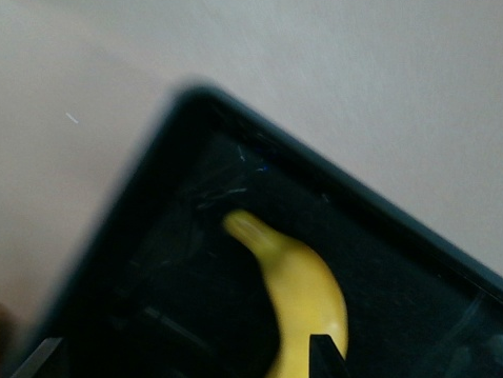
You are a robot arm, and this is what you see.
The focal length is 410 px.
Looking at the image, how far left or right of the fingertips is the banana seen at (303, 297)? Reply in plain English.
I'd say 5.7 centimetres right.
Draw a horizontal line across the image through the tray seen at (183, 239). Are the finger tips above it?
No.
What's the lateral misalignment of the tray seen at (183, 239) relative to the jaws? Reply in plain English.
About 1.1 centimetres left.
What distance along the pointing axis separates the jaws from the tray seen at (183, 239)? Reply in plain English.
Around 9.7 centimetres forward.
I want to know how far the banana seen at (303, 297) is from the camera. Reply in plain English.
I'd estimate 22.1 centimetres.
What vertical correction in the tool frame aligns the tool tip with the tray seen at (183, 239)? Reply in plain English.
I'd say 2.3 centimetres up.
